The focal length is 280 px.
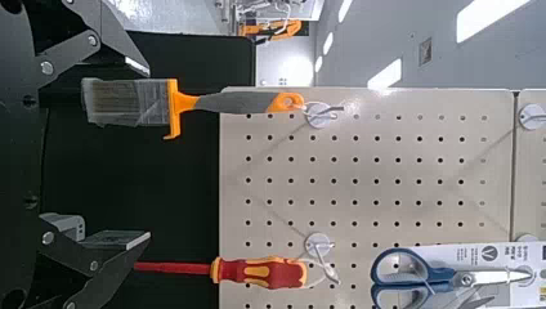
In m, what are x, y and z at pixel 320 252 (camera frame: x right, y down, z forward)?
(0.056, 0.118, 0.344)

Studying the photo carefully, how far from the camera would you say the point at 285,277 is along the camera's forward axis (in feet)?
0.932

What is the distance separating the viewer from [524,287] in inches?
12.15

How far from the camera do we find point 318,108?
37.3 cm

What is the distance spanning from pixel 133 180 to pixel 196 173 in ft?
0.295

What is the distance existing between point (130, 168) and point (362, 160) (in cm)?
32.3

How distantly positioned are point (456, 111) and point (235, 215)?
33.4 cm

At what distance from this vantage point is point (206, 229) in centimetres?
39.7

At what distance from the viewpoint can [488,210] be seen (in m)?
0.380

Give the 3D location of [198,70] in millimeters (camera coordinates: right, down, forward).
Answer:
(-115, -134, 424)

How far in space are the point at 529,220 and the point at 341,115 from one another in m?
0.296

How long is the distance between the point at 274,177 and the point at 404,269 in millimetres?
189

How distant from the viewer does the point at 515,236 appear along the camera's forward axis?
1.245ft

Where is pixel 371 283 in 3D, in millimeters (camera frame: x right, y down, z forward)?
(132, 173, 380)

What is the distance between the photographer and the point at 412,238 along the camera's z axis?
0.380 meters

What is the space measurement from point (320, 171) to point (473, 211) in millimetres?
218

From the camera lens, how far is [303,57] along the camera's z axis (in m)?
2.323

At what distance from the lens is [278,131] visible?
379 mm
